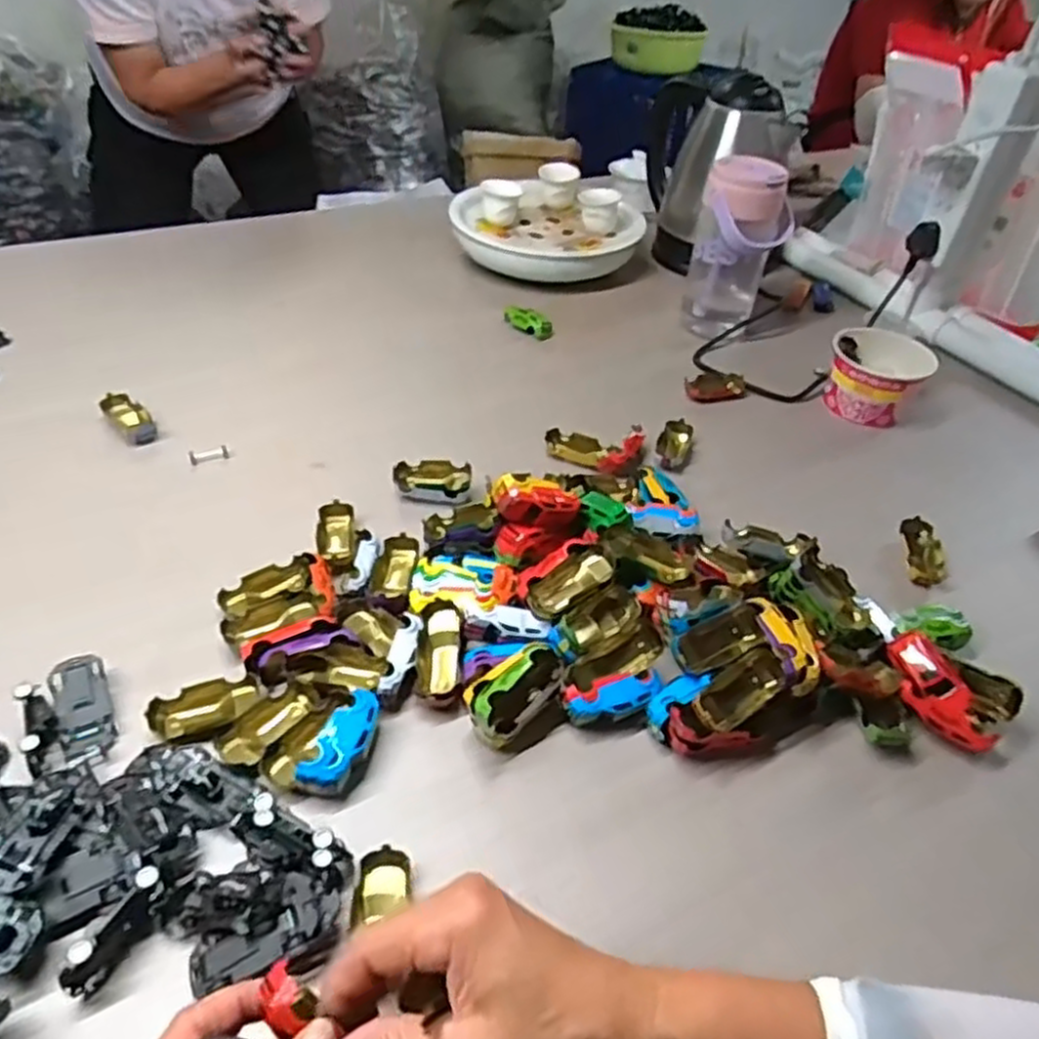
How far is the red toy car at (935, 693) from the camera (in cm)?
48.9
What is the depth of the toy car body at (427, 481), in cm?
63.8
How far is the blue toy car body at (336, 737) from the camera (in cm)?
44.8
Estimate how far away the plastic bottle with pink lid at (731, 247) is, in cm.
85.6
